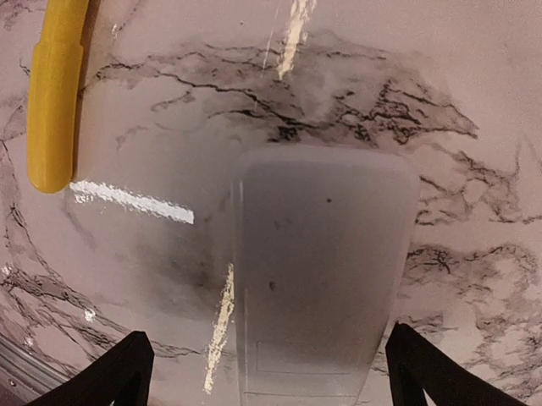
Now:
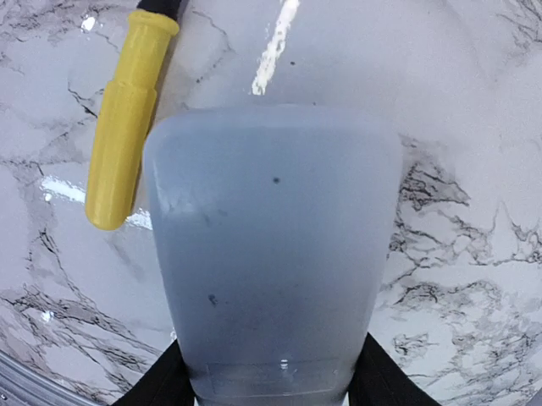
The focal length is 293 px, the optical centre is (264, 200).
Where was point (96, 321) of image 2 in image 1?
[66, 297]
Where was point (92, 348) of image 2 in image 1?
[69, 327]
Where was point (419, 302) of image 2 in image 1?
[425, 272]
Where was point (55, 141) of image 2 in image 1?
[13, 116]
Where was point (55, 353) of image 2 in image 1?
[42, 334]
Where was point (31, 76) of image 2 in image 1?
out of view
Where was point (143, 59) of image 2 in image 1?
[60, 16]
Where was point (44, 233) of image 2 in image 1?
[13, 207]
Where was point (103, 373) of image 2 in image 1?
[84, 354]
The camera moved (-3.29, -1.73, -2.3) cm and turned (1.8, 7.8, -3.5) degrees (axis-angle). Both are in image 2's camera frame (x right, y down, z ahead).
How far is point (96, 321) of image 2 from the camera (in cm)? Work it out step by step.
In image 1: (66, 297)
Lens distortion: too large to triangulate
Depth by eye: about 12.9 cm
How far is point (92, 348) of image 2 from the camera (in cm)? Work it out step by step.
In image 1: (69, 327)
Lens distortion: too large to triangulate
Depth by eye: about 13.5 cm
